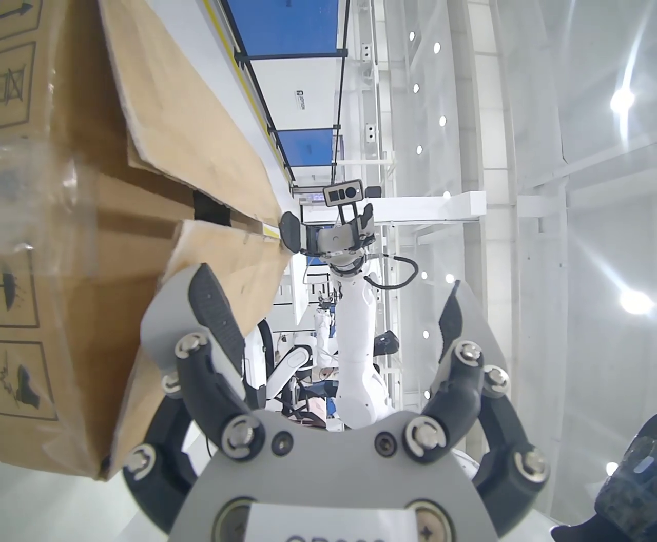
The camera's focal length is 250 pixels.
Between the surface at (246, 482) and the surface at (564, 159), the object deeper in the scene is the surface at (564, 159).
Between the surface at (533, 363) and the surface at (254, 102), the object deeper in the scene is the surface at (533, 363).
Between the surface at (538, 142) and the surface at (216, 359), the object deeper in the scene is the surface at (538, 142).
The surface at (569, 288) appears at a camera distance of 3.66 m.
The straight-line distance between the surface at (246, 482) and the surface at (564, 159) is 5.26 m.
The 3D distance between the surface at (538, 142) and the surface at (254, 102) comes to 4.52 m.
Taking depth into account, the surface at (533, 363) and the surface at (569, 288) are 1.55 m apart.
